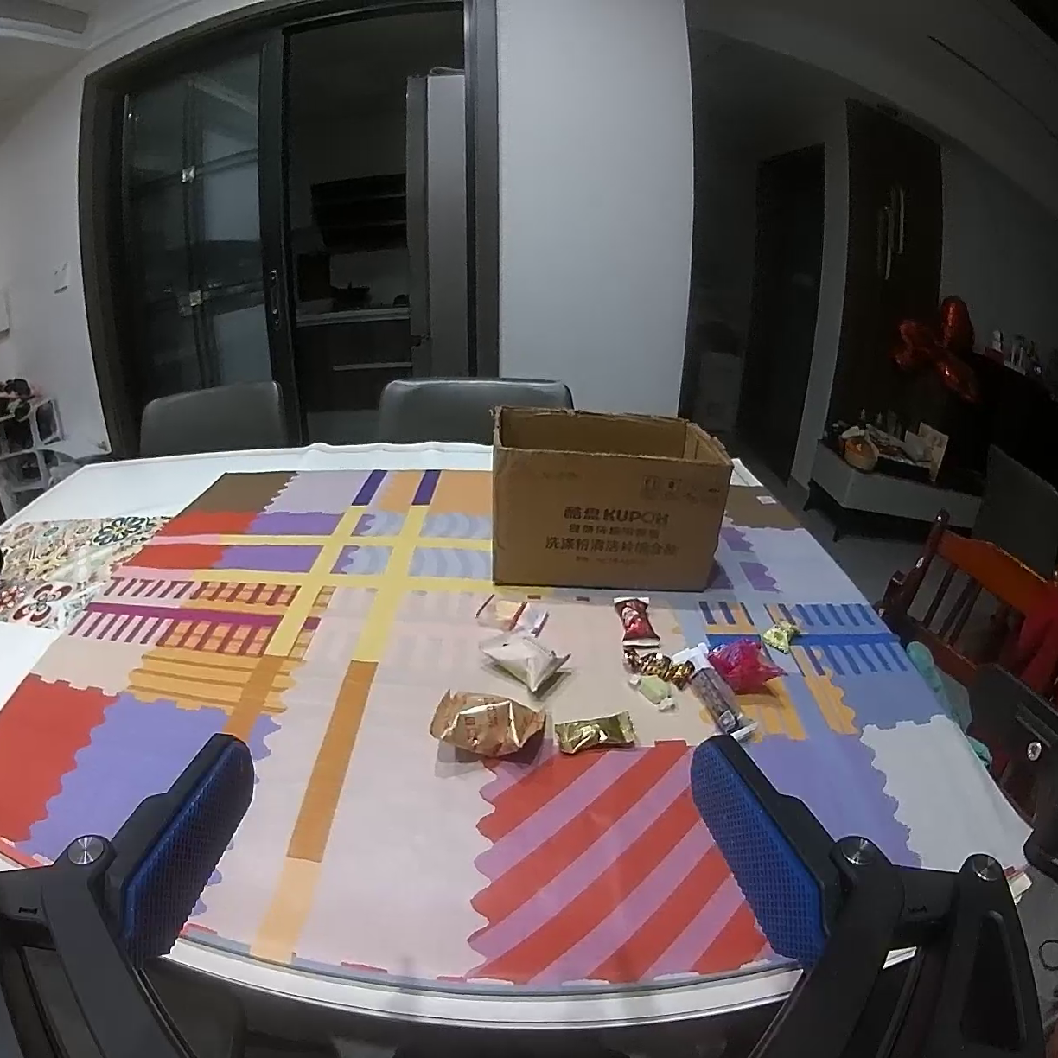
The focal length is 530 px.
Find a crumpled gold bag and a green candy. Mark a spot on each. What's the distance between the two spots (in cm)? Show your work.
Crumpled gold bag: pixel (487, 724), depth ≈ 35.4 cm
Green candy: pixel (781, 638), depth ≈ 45.5 cm
Offset across the image ≈ 29.5 cm
Depth offset = 45.5 − 35.4 = 10.1 cm
Total distance = √(offset across the image² + depth offset²) = √(29.5² + 10.1²) = 31.2 cm
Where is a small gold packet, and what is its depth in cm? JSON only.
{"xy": [595, 733], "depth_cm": 37.0}
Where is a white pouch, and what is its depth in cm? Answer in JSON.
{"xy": [526, 659], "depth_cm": 41.8}
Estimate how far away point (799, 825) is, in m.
0.070
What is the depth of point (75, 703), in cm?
39.4
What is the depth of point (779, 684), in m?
0.415
